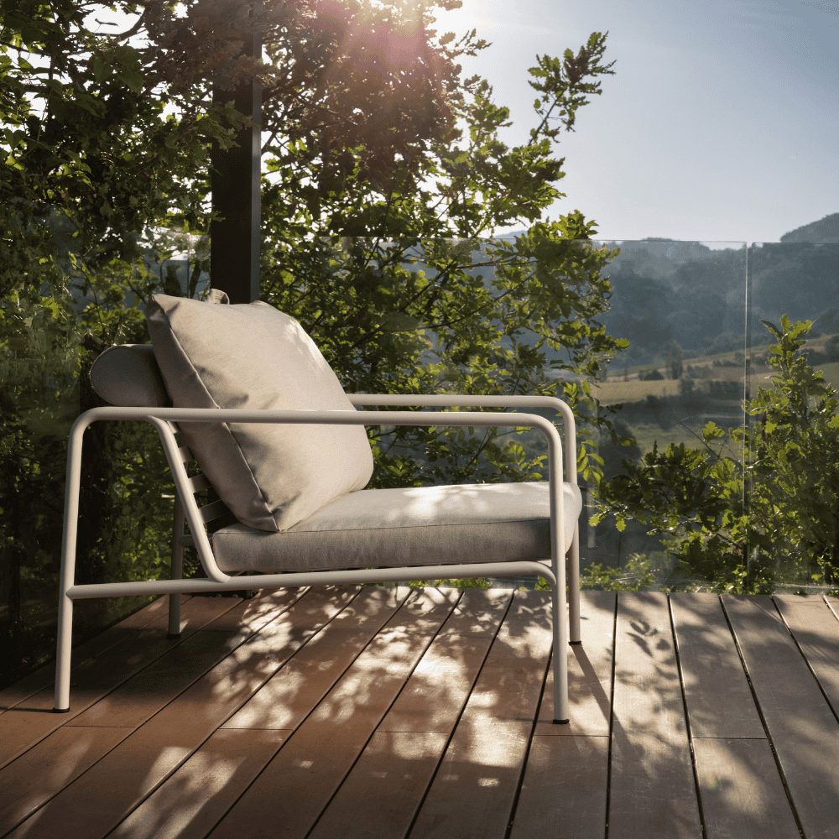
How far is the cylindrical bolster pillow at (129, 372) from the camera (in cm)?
167.2
